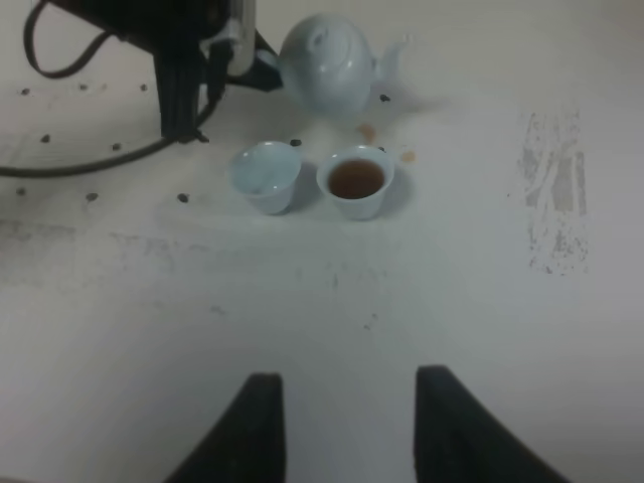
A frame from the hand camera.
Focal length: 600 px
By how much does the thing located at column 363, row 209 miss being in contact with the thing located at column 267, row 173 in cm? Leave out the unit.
1.6
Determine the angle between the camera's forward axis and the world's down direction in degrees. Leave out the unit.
40
